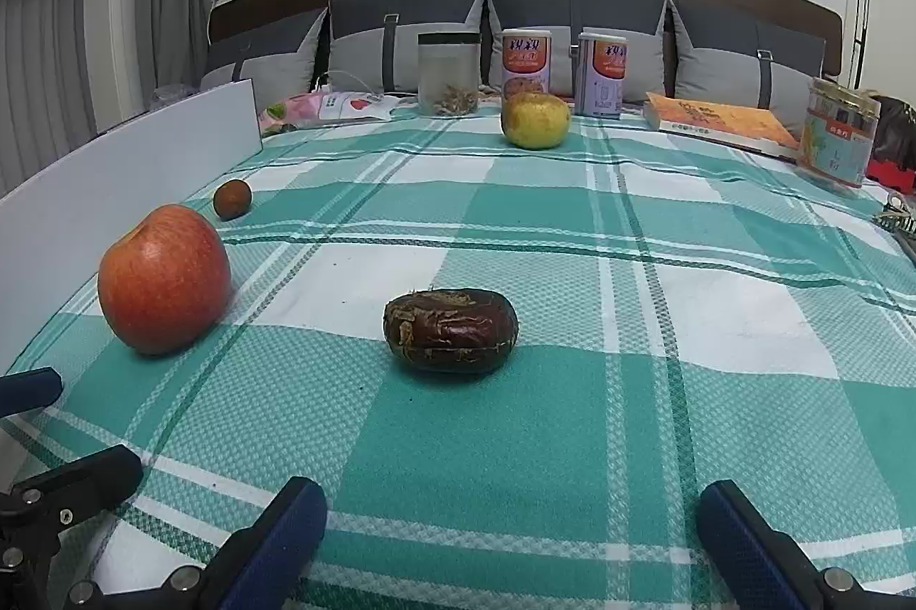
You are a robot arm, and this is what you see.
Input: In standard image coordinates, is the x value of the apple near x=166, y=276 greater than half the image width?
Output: no
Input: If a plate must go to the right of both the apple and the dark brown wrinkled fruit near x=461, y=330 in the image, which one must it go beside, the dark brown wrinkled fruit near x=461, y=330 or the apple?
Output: the dark brown wrinkled fruit
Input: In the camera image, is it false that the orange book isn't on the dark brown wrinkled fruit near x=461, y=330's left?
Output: no
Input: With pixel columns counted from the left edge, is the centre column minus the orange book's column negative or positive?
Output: negative
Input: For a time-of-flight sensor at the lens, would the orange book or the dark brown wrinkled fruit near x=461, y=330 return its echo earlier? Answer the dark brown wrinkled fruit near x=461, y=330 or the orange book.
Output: the dark brown wrinkled fruit
